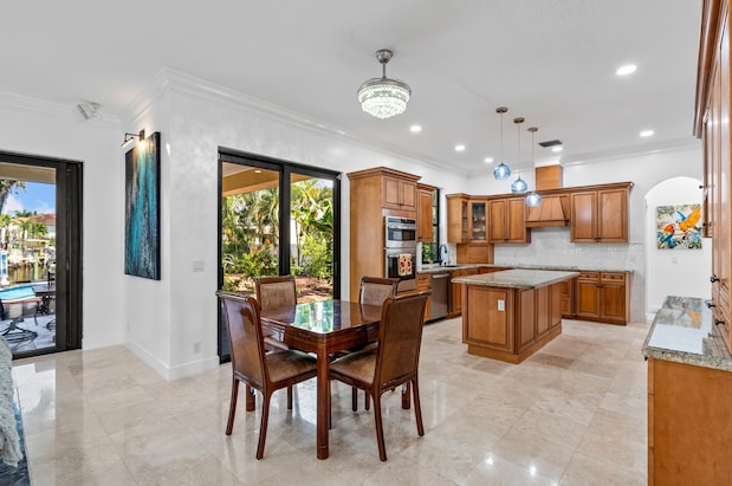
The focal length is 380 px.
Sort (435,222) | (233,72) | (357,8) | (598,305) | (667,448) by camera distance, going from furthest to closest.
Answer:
(435,222) > (598,305) > (233,72) > (357,8) > (667,448)

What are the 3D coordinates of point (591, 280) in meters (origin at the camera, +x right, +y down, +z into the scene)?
(3.76, 0.63, 6.33)

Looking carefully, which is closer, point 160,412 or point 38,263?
point 160,412

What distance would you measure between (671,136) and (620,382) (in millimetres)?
4180

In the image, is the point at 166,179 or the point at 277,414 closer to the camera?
the point at 277,414

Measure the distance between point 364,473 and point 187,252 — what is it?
2664 millimetres

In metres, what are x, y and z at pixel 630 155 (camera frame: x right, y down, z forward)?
(4.45, -1.47, 6.39)

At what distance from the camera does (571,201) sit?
264 inches

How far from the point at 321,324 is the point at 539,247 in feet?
20.1

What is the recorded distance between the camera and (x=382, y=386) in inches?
92.1

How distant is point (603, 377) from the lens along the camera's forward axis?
3704mm

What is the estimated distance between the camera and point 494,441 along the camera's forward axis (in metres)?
2.51

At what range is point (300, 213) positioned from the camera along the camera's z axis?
4830 mm

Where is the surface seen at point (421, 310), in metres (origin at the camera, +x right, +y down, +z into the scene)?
(0.37, 0.45, 2.51)

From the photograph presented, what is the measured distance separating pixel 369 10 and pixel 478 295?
312 cm

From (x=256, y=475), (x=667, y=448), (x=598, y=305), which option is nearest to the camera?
(x=667, y=448)

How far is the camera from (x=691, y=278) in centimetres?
657

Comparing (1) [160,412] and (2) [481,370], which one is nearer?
(1) [160,412]

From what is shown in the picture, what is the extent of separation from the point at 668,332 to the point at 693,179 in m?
5.73

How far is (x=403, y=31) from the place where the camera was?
112 inches

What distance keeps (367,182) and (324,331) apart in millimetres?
3254

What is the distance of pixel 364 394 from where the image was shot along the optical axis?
10.4ft

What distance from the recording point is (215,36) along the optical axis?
292 cm
